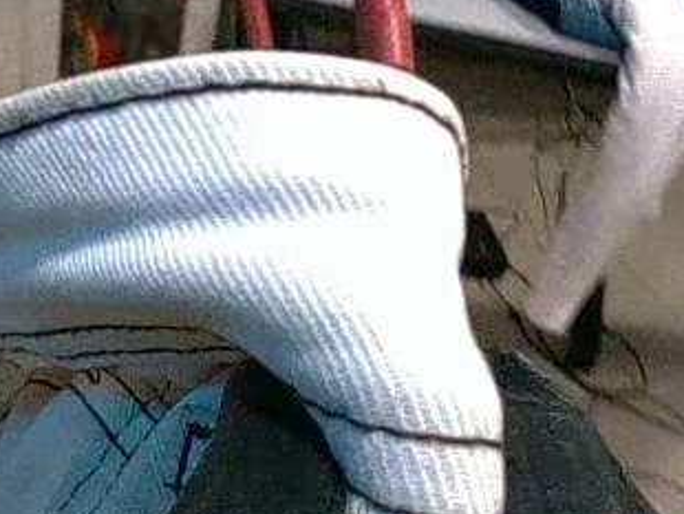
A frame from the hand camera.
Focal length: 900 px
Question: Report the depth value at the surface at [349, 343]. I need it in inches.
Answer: It's about 2.5 inches away.

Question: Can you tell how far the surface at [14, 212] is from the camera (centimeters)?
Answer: That's 7.6 centimeters.

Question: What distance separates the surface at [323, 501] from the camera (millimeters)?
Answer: Close to 60 millimeters.

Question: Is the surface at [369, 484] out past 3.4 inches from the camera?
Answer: No

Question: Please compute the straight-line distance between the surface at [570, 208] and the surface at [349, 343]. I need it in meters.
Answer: Close to 0.809 meters.

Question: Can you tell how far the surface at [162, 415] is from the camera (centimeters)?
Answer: Maybe 10.0 centimeters.

